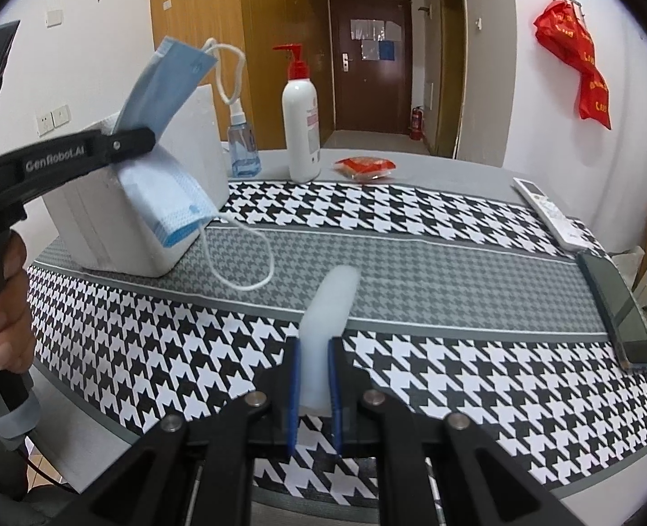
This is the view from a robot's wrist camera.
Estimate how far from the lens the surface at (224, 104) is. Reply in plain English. It's roughly 4.1 ft from the lens.
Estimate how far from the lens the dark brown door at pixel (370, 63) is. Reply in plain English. It's roughly 9.4 ft from the lens.
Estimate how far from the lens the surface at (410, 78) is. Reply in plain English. It's roughly 9.5 ft from the lens.
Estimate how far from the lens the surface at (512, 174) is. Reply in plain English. It's roughly 1.4 ft from the lens.
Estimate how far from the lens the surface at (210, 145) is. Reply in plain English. It's roughly 0.9 ft from the lens.
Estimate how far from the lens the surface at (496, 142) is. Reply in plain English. It's roughly 3.7 ft from the lens.
